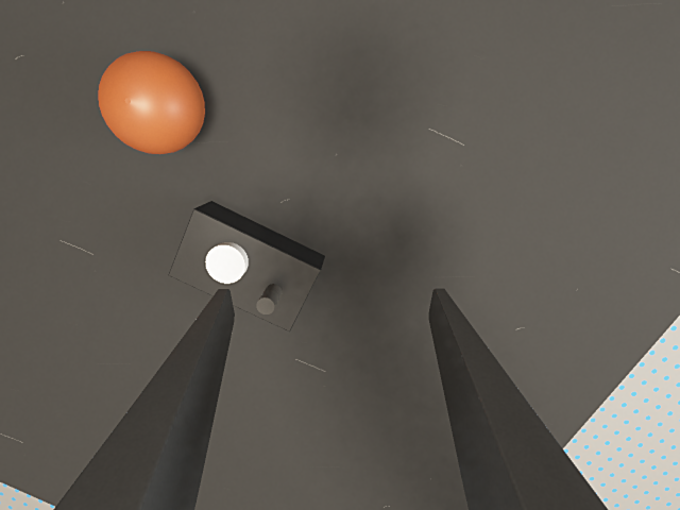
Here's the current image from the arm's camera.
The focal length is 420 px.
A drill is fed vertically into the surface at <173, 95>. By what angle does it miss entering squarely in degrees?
49
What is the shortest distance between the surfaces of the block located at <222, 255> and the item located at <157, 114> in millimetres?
36
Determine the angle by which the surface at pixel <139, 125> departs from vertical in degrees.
63
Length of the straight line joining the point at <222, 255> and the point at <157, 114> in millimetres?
87
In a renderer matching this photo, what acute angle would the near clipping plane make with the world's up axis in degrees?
73
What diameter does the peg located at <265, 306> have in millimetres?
11
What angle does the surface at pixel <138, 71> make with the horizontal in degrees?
34
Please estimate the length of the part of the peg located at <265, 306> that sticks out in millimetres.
24
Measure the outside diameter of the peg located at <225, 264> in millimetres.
25
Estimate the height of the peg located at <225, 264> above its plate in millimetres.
8
